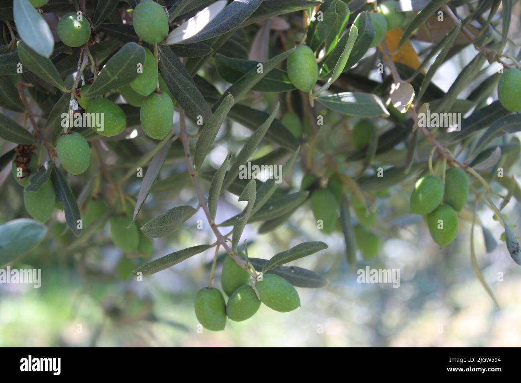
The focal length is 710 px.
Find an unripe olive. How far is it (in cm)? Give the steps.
Pixel: (146, 75)
Opposite edges: (142, 95), (151, 53)
Span in pixels = sqrt((151 - 142)^2 + (95 - 53)^2) = 43 px
Actual span ≈ 2.0 cm
Depth = focal length * actual span / span in pixels = 710 * 2.0 / 43 = 33.0 cm
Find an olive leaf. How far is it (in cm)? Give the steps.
Pixel: (248, 148)
Opposite edges: (222, 187), (279, 103)
Span in pixels = sqrt((279 - 222)^2 + (187 - 103)^2) = 102 px
Actual span ≈ 5.2 cm
Depth = focal length * actual span / span in pixels = 710 * 5.2 / 102 = 36.2 cm
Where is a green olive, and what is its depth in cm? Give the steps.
Pixel: (210, 309)
Opposite edges: (204, 287), (216, 330)
Span in pixels = sqrt((216 - 204)^2 + (330 - 287)^2) = 45 px
Actual span ≈ 2.2 cm
Depth = focal length * actual span / span in pixels = 710 * 2.2 / 45 = 34.7 cm
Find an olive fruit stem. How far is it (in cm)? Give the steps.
Pixel: (204, 198)
Opposite edges: (179, 107), (254, 278)
Span in pixels = sqrt((254 - 179)^2 + (278 - 107)^2) = 187 px
Actual span ≈ 9.8 cm
Depth = focal length * actual span / span in pixels = 710 * 9.8 / 187 = 37.2 cm
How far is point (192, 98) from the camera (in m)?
0.35
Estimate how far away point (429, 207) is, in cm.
38.4
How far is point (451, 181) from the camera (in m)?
0.40
